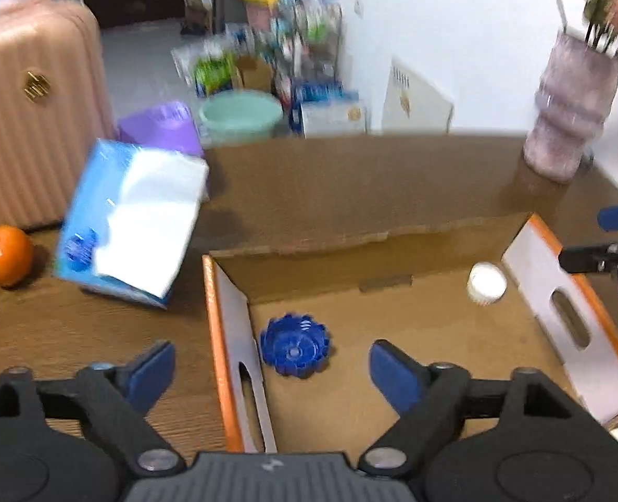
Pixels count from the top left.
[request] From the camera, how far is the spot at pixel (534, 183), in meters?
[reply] 0.541
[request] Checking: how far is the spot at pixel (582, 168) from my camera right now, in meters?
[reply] 0.608
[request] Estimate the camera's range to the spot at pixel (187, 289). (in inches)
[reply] 13.6
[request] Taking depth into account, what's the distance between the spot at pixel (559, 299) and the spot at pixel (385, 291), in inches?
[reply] 7.2
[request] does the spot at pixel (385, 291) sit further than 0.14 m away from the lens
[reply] Yes
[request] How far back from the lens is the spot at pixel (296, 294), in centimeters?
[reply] 34.5
